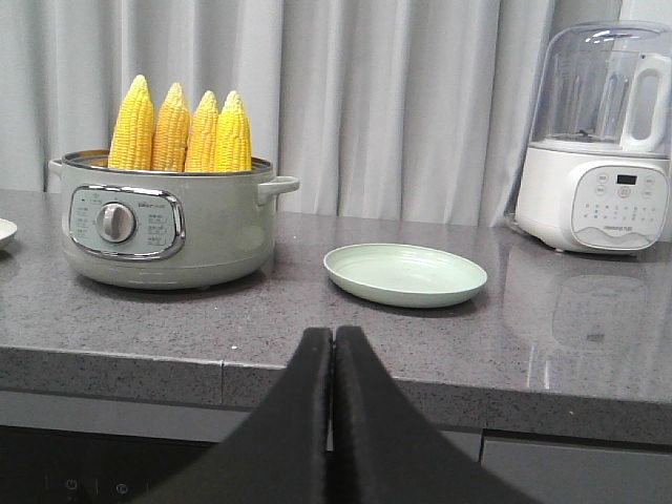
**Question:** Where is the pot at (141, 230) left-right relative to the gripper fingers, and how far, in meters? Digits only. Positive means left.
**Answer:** +0.188

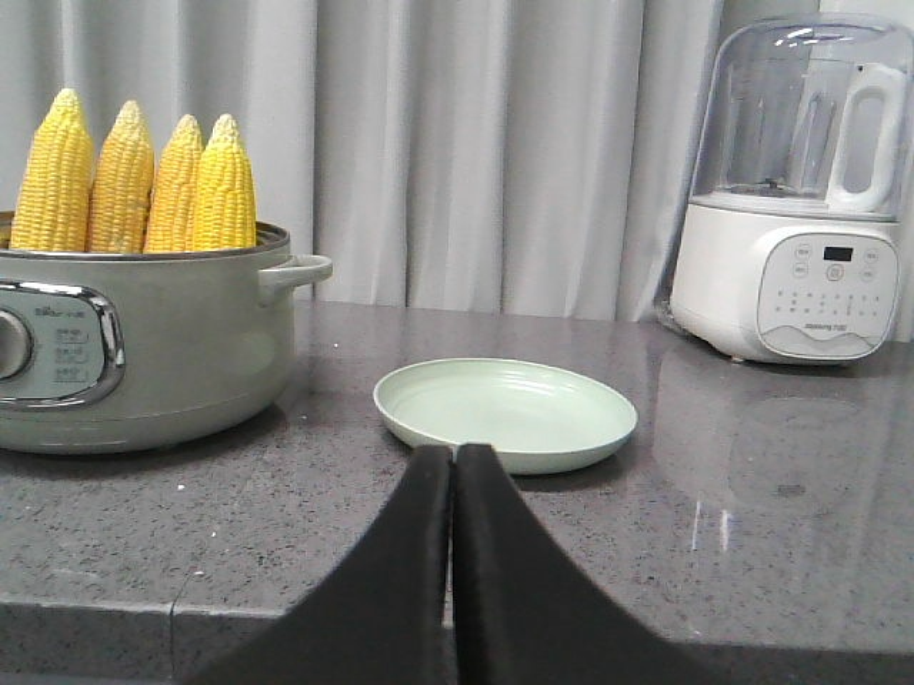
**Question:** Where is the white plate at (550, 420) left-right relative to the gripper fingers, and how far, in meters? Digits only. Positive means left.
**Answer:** -0.077

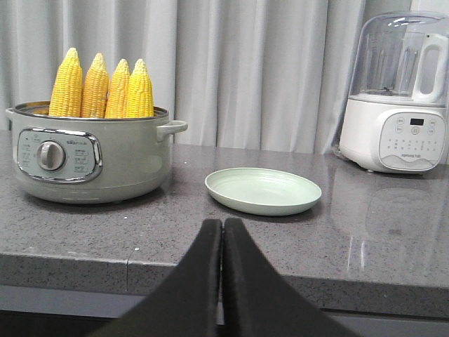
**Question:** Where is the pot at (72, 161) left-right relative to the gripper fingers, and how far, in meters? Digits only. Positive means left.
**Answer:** +0.200

